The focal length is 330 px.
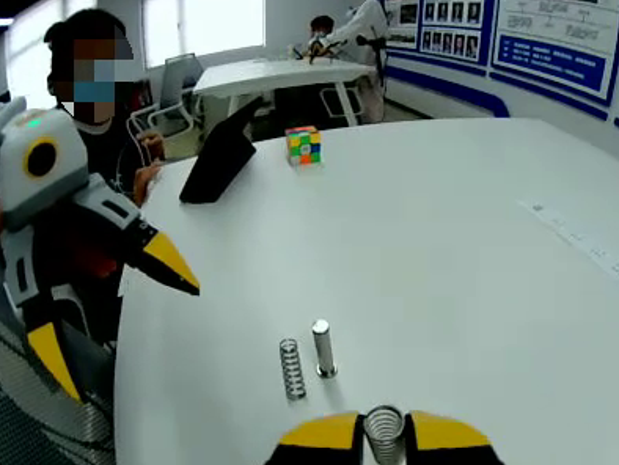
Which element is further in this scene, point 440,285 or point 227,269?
point 227,269

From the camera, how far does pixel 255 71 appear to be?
2.23 metres

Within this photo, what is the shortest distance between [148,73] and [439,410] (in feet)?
15.54

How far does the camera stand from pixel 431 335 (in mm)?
265

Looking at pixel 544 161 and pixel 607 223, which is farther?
pixel 544 161

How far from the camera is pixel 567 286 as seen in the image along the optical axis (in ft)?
0.93

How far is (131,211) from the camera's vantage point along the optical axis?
0.709 feet

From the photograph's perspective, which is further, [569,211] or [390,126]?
[390,126]

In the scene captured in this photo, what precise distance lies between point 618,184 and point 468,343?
0.64 m

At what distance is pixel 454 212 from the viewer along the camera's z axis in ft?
1.40

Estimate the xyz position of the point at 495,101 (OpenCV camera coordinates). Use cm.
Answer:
(152.7, -117.8, 236.2)

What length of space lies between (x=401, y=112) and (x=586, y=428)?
414.3cm

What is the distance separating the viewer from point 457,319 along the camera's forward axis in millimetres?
275

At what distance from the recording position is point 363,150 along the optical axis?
641 millimetres

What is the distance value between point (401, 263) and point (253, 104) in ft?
1.38

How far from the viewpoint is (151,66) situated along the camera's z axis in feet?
12.02

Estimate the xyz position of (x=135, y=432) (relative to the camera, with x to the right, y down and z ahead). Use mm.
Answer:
(-155, 155, 210)

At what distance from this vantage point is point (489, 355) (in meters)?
0.24

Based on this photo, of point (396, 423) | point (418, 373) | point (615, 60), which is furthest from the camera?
point (615, 60)

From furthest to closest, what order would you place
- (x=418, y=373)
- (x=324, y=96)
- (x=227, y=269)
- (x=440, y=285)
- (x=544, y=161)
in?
(x=324, y=96)
(x=544, y=161)
(x=227, y=269)
(x=440, y=285)
(x=418, y=373)

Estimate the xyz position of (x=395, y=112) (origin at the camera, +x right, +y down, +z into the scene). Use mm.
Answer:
(1006, -1520, 3851)

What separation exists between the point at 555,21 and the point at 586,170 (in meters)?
1.93

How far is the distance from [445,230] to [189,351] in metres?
0.33
